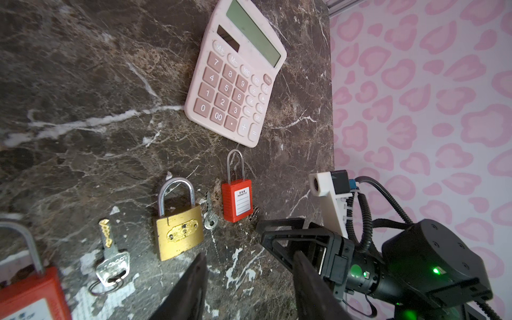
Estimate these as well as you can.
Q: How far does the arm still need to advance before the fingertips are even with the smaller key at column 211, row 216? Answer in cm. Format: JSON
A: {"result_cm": 11.1}
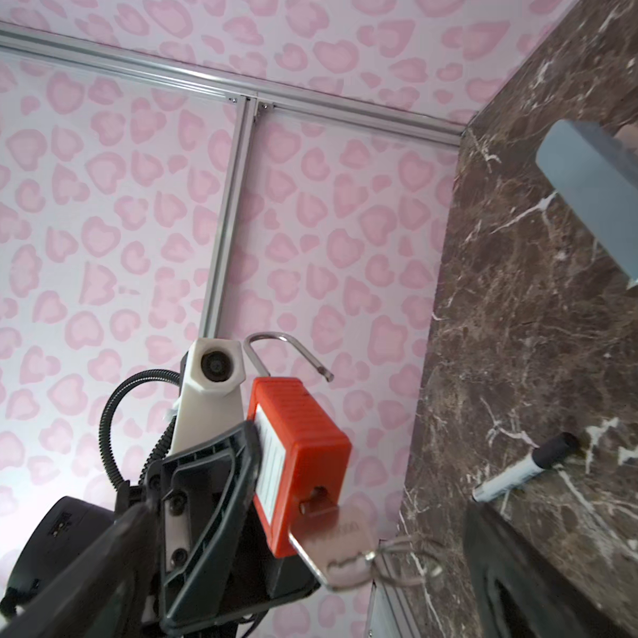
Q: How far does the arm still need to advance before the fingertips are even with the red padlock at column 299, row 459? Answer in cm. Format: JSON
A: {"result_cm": 1.6}
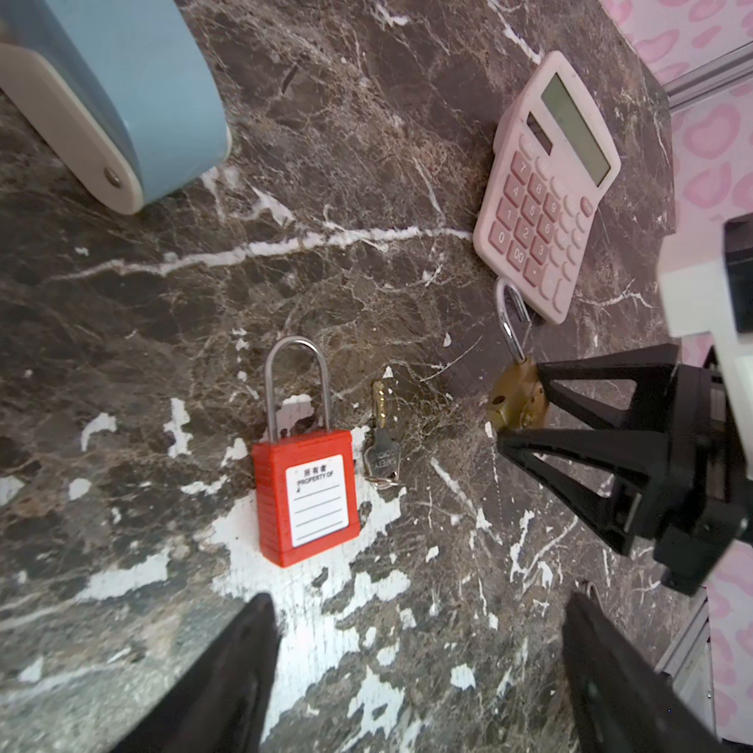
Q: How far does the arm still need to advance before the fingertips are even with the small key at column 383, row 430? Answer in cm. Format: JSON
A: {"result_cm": 12.7}
